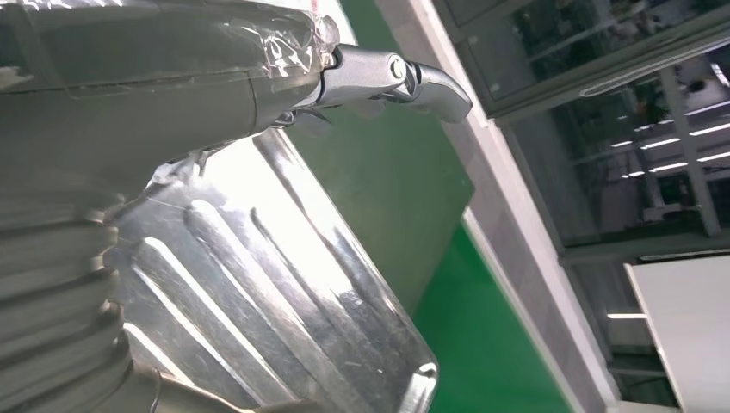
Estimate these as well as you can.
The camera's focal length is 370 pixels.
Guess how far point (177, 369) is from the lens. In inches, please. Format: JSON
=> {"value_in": 9.4}
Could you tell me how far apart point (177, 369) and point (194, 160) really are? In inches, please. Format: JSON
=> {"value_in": 5.7}
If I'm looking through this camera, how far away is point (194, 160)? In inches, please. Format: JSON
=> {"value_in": 10.9}
